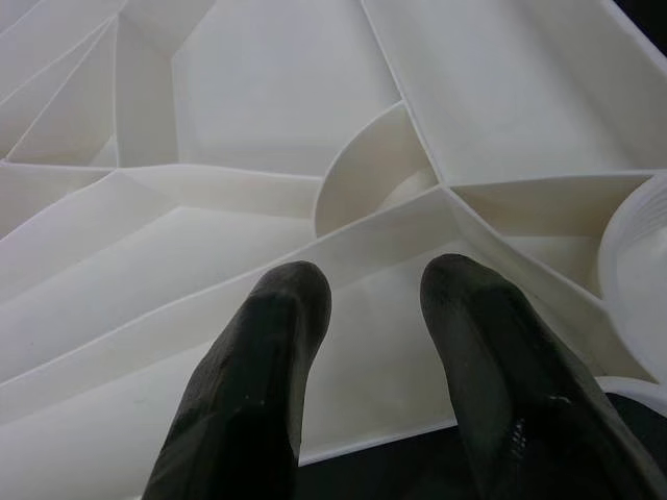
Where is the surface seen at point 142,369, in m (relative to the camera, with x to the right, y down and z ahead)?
(-0.069, 0.043, 0.151)

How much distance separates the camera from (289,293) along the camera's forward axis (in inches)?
3.04

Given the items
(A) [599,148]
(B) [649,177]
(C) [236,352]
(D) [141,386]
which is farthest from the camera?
(D) [141,386]

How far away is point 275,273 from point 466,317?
0.041 metres

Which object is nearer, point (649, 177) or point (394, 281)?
point (649, 177)

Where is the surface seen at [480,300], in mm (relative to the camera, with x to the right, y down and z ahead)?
(25, 9, 72)

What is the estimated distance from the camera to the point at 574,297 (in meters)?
0.095

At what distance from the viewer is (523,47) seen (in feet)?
0.442

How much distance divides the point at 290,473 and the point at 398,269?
0.241 feet

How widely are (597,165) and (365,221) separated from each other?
0.212 ft

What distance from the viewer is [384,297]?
0.125m

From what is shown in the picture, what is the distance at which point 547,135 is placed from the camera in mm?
126

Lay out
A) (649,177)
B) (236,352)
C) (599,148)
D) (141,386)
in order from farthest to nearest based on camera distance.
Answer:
1. (141,386)
2. (599,148)
3. (649,177)
4. (236,352)

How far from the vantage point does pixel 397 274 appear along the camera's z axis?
125mm

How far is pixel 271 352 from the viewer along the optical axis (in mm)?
64

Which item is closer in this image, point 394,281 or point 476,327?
point 476,327

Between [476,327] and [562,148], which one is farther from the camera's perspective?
[562,148]

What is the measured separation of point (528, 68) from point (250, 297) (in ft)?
0.380

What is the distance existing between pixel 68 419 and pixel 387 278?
130mm

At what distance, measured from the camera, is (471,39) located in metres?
0.142

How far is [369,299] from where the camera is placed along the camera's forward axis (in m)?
0.126

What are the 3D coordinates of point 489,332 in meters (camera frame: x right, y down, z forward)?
(0.024, 0.013, 0.066)

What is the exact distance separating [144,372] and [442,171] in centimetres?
12.2
